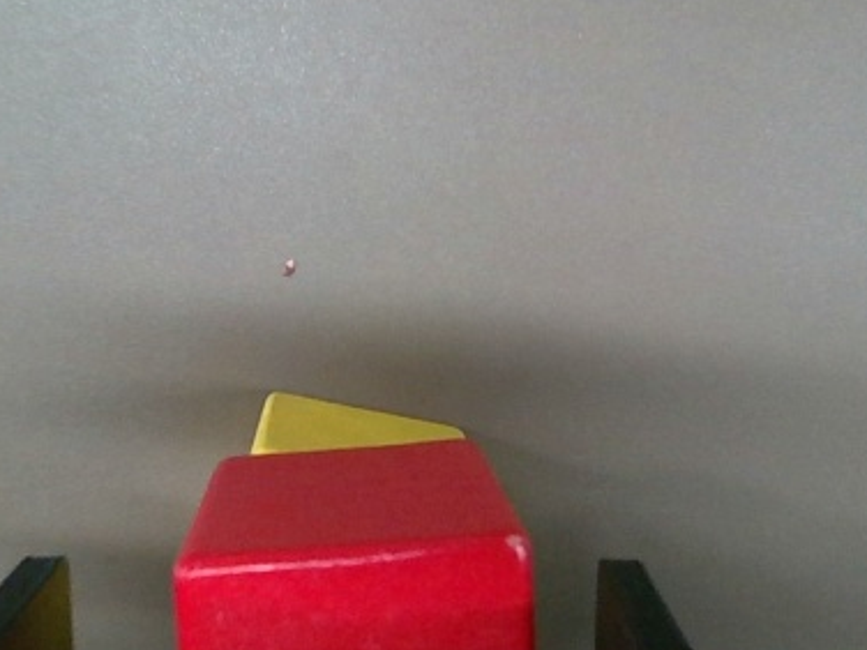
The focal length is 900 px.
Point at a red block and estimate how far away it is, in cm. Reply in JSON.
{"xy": [356, 579], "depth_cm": 12.8}
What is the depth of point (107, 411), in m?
0.216
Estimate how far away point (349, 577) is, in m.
0.128
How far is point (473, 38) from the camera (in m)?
0.215
